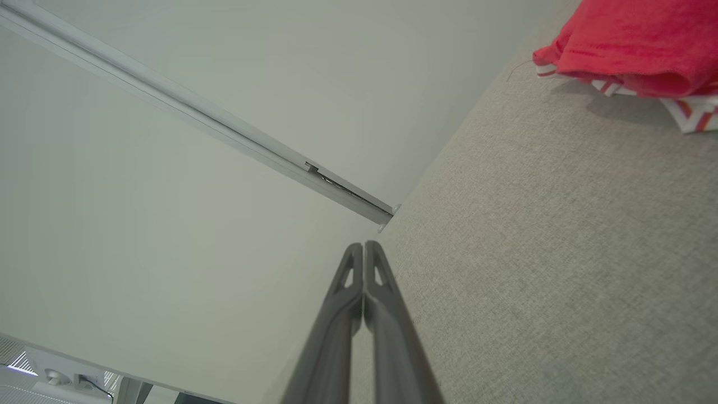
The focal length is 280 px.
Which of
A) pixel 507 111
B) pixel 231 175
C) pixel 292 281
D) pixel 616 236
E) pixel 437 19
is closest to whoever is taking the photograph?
pixel 616 236

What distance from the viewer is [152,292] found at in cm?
82.0

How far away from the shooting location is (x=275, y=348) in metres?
0.96

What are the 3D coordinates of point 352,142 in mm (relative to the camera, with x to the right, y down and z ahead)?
(-14, -199, 670)

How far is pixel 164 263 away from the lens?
78.0 cm

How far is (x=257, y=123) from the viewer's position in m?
0.64

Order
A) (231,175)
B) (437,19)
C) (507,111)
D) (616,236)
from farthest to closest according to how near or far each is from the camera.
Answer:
(231,175) > (437,19) > (507,111) > (616,236)

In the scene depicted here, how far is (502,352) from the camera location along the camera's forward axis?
16.8cm

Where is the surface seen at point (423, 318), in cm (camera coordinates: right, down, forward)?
(5.7, 8.2, 24.1)

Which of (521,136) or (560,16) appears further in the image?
(560,16)

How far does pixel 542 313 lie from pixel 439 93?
0.59m

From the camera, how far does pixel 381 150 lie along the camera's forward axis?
0.68 metres

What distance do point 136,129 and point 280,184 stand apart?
34.2cm

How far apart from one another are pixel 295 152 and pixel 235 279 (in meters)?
0.43

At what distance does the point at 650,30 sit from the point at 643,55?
13 millimetres

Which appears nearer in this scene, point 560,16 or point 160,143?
point 560,16

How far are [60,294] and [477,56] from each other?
1.31 meters

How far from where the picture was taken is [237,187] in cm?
70.1

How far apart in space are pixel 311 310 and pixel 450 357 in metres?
0.75

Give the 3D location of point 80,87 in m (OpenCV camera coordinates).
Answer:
(-0.605, -0.301, 0.576)

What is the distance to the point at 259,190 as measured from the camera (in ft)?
2.32

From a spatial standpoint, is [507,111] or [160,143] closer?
[507,111]

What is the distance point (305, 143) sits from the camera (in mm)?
665
